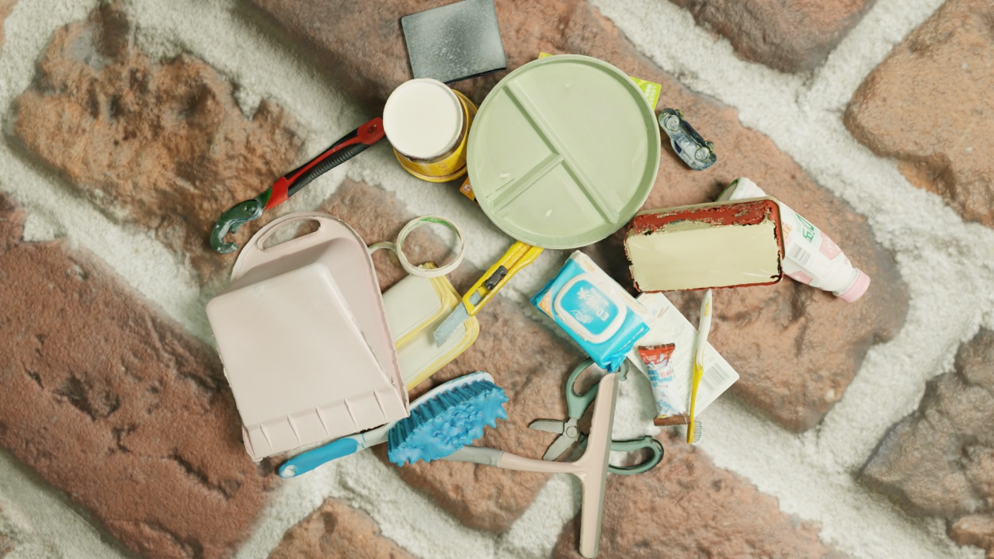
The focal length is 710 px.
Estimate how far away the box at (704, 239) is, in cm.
81.5
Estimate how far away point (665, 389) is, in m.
0.85
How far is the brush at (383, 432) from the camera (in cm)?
89.2
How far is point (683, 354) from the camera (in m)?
0.87
